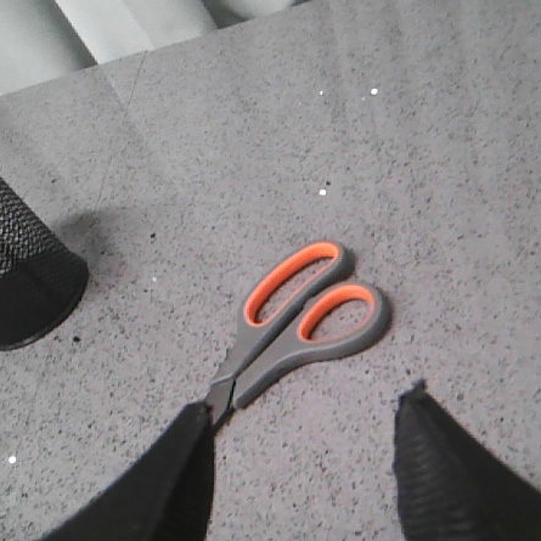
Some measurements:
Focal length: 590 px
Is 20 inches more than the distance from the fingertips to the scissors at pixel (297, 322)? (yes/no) Yes
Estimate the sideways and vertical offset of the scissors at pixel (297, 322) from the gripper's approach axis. Left by 0.1 inches and down by 2.3 inches
